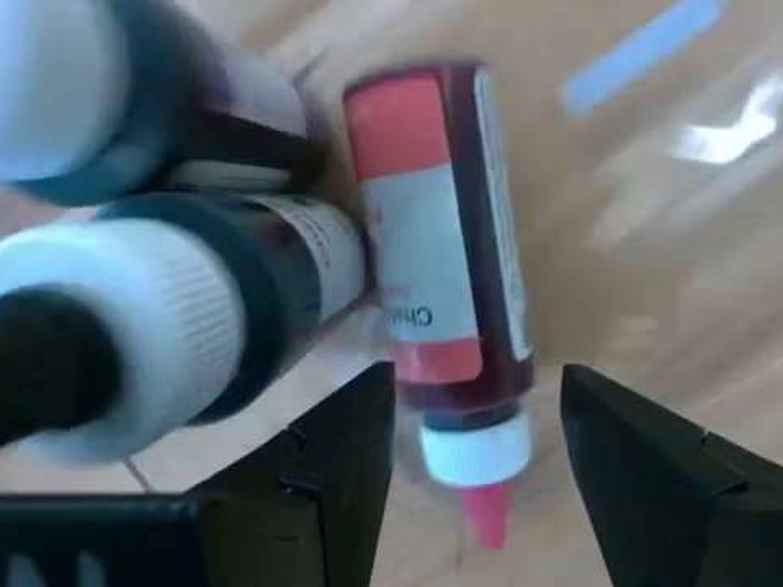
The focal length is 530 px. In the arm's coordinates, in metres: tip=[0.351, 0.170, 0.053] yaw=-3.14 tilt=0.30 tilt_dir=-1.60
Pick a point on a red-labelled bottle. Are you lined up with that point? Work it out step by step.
Red-labelled bottle: pixel (445, 260)
Going straight down, the gripper lands at: (487, 387)
Gap right in the image ≈ -0.009 m
Gap up in the image ≈ 0.027 m
Image right, in the arm's axes = (cos(yaw), sin(yaw)) = (cos(-3.14), sin(-3.14)) = (-1.000, -0.002)
Image up, in the arm's axes = (-sin(yaw), cos(yaw)) = (0.002, -1.000)
Move = gap right · image right + gap up · image up = -0.009 · (-1.000, -0.002) + 0.027 · (0.002, -1.000) = (0.009, -0.027) m
New position = tip + move = (0.351, 0.170) + (0.009, -0.027) = (0.360, 0.143) m
Length of the move = √(0.009² + (-0.027)²) = 0.028 m
Lined up (within 0.02 m)? 0.028 ≥ 0.02, so no
